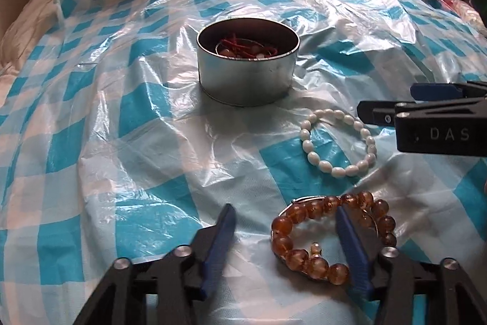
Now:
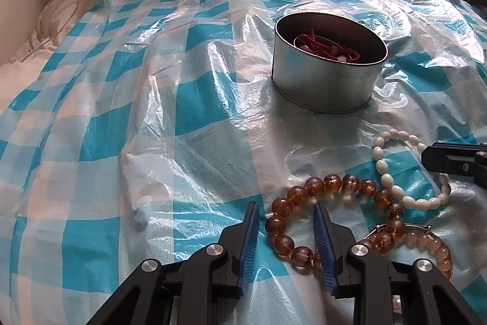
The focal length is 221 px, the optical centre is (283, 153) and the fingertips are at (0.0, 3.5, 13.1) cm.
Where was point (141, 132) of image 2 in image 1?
[91, 139]
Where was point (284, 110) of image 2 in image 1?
[208, 108]
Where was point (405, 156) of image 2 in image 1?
[317, 134]
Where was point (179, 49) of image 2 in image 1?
[123, 65]
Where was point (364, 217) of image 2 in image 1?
[280, 190]
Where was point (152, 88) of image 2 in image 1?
[101, 101]
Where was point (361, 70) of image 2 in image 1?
[267, 64]
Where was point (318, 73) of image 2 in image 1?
[234, 73]
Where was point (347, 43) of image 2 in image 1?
[269, 41]
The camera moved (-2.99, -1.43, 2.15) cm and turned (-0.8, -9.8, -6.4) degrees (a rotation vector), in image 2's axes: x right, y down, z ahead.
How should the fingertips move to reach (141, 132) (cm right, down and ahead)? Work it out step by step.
Match in image 1: (91, 139)
Lens distortion: too large to triangulate
Depth by eye ≈ 14.1 cm
Right of the camera ≈ -10.7 cm
Down from the camera ≈ -1.6 cm
Offset = (right, down, depth) − fingertips = (-10.7, -1.6, 14.1) − (0.0, 3.5, 13.1) = (-10.7, -5.1, 1.0) cm
If I closed now, would that point be between the fingertips? no
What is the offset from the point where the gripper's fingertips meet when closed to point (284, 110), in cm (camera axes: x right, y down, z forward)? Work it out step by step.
Match in image 1: (208, 108)
Lens distortion: too large to triangulate
Depth by eye ≈ 16.6 cm
Right of the camera = (x − centre x) × depth / focal length = (284 − 283) × 16.6 / 221 = 0.1 cm
Down from the camera = (y − centre y) × depth / focal length = (110 − 153) × 16.6 / 221 = -3.2 cm
Offset = (right, down, depth) − fingertips = (0.1, -3.2, 16.6) − (0.0, 3.5, 13.1) = (0.1, -6.7, 3.5) cm
If I closed now, would that point be between the fingertips? no
